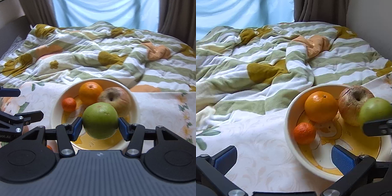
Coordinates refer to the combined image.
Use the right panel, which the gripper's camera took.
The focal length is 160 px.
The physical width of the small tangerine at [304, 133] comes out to 36mm.
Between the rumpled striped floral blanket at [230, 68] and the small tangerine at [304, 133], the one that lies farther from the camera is the rumpled striped floral blanket.
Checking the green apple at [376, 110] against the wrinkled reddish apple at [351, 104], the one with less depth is the green apple.
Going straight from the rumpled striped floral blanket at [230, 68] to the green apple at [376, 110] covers 633mm.
